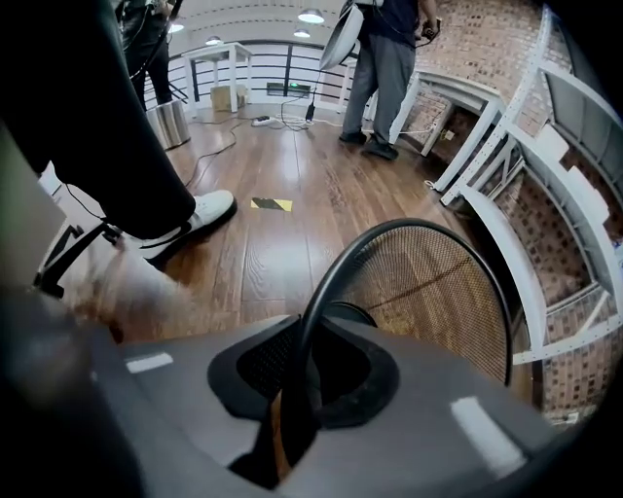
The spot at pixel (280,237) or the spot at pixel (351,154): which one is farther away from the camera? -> the spot at pixel (351,154)
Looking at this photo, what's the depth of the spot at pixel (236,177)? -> 51.5 cm
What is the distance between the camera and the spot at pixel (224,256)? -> 33.8 cm
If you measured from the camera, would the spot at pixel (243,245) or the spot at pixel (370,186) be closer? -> the spot at pixel (243,245)
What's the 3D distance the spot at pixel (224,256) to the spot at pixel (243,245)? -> 5.7 cm
